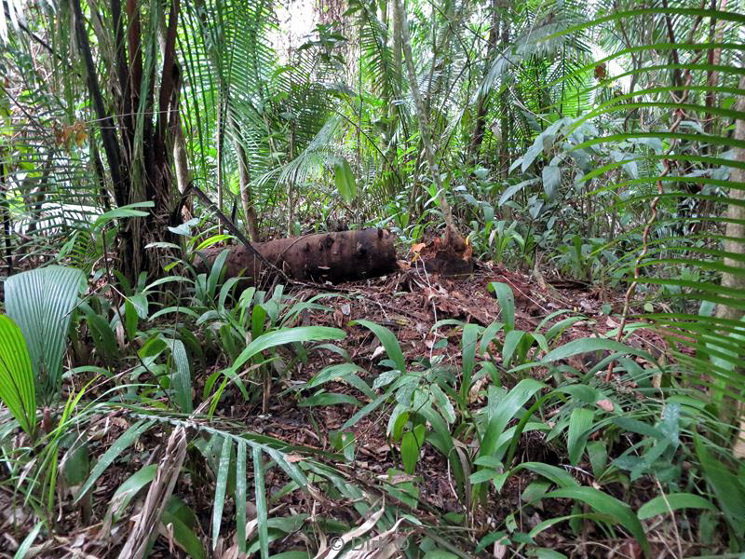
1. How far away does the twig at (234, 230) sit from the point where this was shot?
344 cm
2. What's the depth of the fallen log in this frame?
441 cm
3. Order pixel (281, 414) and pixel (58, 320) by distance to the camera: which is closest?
pixel (58, 320)
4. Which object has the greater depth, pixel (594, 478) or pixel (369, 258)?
pixel (369, 258)
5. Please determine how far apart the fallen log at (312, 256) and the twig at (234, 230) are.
104 cm
